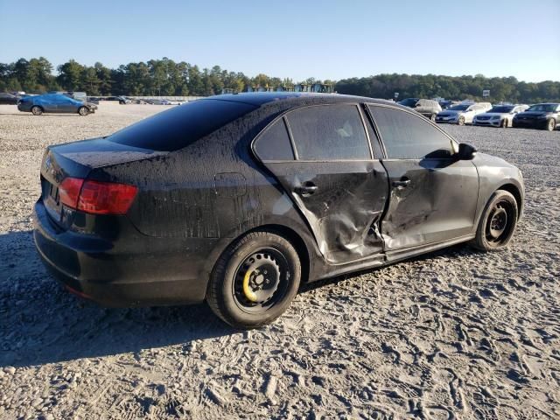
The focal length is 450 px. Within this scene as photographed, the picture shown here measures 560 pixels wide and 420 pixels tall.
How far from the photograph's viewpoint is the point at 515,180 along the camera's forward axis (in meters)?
4.84

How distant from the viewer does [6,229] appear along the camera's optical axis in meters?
4.94

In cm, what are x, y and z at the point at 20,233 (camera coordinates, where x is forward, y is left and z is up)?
(484, 278, -25)

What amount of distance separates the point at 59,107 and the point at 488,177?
2979 cm

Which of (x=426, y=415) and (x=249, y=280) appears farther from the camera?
(x=249, y=280)

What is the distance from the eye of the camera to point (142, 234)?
8.74 ft

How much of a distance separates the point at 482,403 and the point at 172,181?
215cm

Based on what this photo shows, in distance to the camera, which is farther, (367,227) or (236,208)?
(367,227)

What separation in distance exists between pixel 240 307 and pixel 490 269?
2.64m

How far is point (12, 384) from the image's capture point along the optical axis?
2.49 metres

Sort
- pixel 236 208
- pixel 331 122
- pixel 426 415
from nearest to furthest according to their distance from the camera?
pixel 426 415
pixel 236 208
pixel 331 122

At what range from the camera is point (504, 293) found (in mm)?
3805

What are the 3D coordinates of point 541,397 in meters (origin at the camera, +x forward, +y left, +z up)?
(2.48, -1.44, -1.03)

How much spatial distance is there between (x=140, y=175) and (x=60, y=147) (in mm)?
1001

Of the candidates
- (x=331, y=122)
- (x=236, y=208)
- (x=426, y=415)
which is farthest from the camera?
(x=331, y=122)

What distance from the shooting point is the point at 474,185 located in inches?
173

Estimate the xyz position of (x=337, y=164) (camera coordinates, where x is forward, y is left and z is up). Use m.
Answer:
(3.44, -0.44, 0.35)

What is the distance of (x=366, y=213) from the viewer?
11.7 feet

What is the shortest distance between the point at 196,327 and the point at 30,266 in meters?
1.84

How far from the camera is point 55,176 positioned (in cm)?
296

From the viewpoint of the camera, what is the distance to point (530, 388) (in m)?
2.57

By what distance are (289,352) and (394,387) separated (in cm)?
69

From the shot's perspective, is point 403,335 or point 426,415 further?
point 403,335
